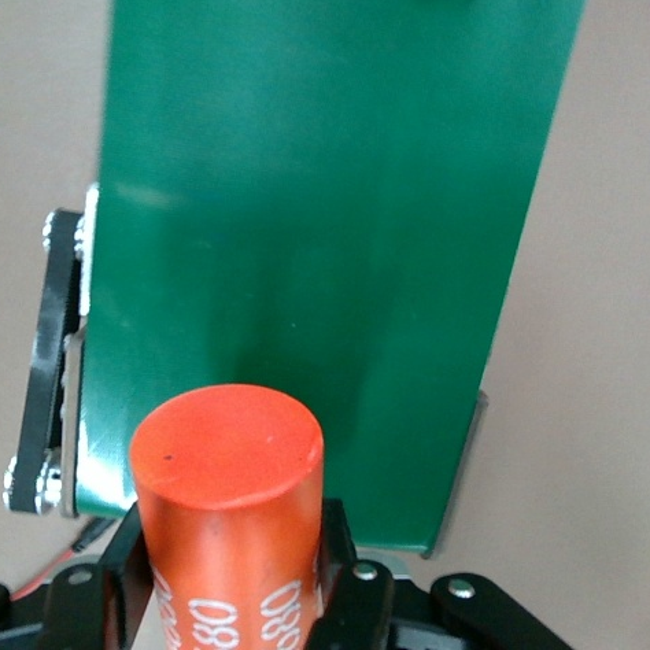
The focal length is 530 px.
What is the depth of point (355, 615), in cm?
9.5
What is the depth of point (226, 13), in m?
0.17
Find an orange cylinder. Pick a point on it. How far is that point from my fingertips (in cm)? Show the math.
Where the fingertips would meet: pixel (238, 527), depth: about 16.4 cm
Orange cylinder: pixel (226, 486), depth: about 11.7 cm
Ahead = object depth - fingertip depth = 11.7 - 16.4 = -4.7 cm
Right of the fingertips: about 0.1 cm
Down from the fingertips: about -2.7 cm
Total distance = sqrt(ahead^2 + right^2 + down^2) = sqrt((-4.7)^2 + 0.1^2 + (-2.7)^2) = 5.4 cm
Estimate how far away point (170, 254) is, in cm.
18.7
